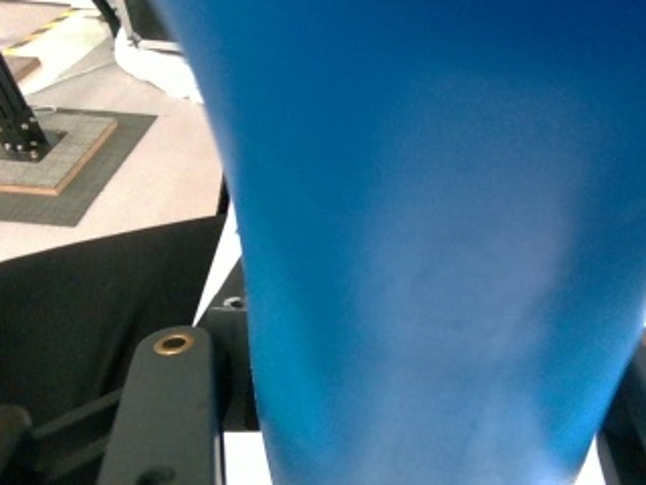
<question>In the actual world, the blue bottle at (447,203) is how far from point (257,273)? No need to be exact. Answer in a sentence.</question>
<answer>They're about 3 cm apart.</answer>
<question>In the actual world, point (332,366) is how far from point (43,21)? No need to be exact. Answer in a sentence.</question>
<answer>They're about 290 cm apart.</answer>
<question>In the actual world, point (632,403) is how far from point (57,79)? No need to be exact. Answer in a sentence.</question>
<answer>They're about 221 cm apart.</answer>
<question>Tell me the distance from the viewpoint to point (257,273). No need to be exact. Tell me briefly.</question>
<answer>Close to 6 cm.</answer>
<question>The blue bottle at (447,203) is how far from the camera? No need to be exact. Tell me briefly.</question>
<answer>Close to 4 cm.</answer>
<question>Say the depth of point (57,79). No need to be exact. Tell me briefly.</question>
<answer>Approximately 184 cm.</answer>
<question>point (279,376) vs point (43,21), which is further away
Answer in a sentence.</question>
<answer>Point (43,21) is deeper.</answer>
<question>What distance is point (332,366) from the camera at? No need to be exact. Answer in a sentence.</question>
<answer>I'd say 6 cm.</answer>
